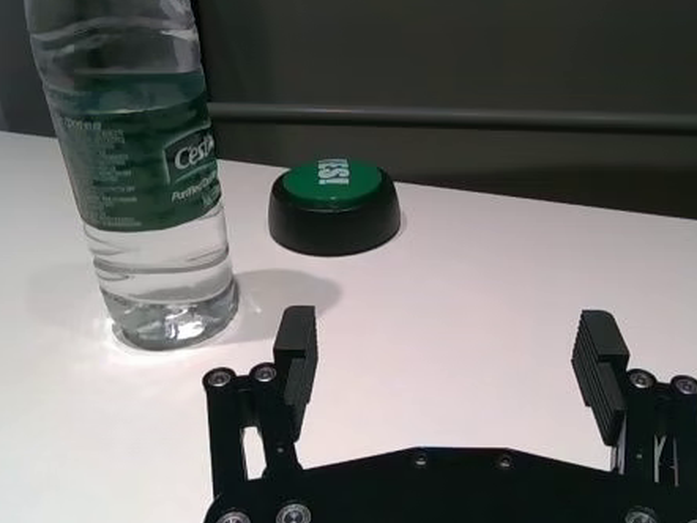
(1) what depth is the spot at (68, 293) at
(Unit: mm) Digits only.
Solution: 365
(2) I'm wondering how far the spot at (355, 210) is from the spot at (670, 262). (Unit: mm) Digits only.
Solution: 194
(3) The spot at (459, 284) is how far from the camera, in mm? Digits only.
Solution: 352
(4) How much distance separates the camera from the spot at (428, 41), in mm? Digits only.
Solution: 877
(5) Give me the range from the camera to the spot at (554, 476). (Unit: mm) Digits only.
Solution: 104
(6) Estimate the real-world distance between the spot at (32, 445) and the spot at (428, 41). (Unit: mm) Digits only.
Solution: 764
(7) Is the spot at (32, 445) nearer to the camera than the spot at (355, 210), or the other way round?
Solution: spot at (32, 445)
